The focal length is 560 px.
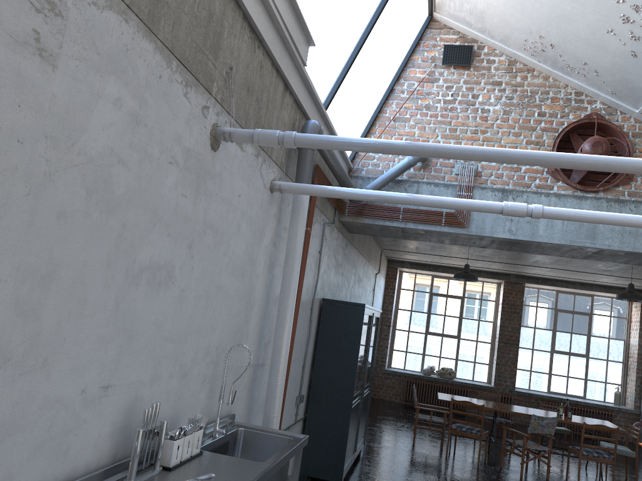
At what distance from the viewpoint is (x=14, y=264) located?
1.97 metres

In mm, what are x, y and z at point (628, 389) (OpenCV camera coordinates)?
(8129, 3936, 14697)

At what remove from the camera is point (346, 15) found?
5505mm

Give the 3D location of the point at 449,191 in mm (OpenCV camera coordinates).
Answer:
(1759, -663, 7591)

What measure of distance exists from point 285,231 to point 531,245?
3966 mm

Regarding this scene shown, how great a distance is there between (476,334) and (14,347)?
15169 mm

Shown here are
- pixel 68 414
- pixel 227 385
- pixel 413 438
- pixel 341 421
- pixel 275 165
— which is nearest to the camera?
pixel 68 414

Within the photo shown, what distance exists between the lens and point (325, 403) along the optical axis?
695 cm

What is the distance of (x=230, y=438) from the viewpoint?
159 inches

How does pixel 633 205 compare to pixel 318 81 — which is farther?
pixel 633 205

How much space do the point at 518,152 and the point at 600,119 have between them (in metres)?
5.19

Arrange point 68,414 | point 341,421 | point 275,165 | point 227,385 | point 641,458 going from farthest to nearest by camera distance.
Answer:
1. point 641,458
2. point 341,421
3. point 275,165
4. point 227,385
5. point 68,414

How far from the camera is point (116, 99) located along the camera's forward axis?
2447mm

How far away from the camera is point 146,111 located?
269cm

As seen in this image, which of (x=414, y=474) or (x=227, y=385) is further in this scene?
(x=414, y=474)

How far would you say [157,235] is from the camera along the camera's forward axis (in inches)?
116

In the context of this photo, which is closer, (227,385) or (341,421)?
(227,385)

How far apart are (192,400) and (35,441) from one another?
4.84 feet

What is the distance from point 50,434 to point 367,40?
5.37 metres

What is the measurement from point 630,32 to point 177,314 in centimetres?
566

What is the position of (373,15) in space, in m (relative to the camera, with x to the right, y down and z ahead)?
(0.58, -2.49, 6.15)

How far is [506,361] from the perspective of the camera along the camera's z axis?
14.9 metres

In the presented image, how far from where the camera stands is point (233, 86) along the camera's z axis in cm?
369
